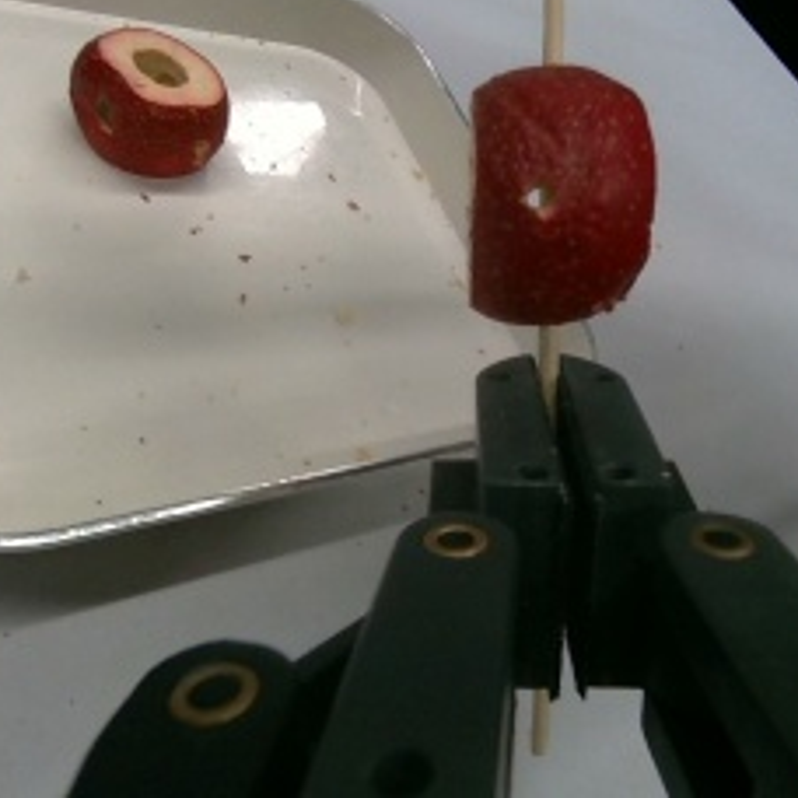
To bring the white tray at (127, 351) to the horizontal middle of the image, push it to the right.
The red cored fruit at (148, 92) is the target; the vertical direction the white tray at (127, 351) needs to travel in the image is up.
